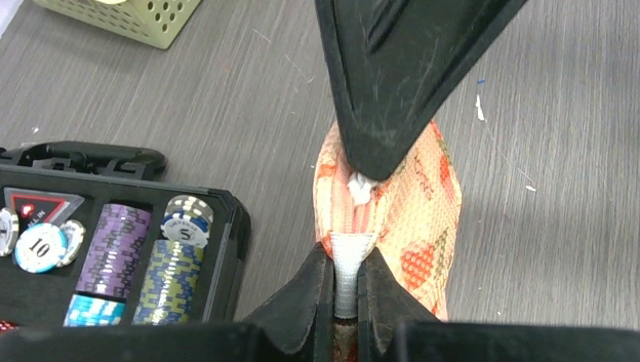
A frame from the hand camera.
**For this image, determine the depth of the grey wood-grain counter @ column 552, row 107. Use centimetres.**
around 39.6 centimetres

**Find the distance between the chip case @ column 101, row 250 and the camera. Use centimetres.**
around 33.9 centimetres

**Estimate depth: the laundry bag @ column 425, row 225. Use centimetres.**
around 16.0 centimetres

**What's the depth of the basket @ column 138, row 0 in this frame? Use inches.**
around 17.1 inches

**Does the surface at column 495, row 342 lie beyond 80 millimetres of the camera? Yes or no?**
no

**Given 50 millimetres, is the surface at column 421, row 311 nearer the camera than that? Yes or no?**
no

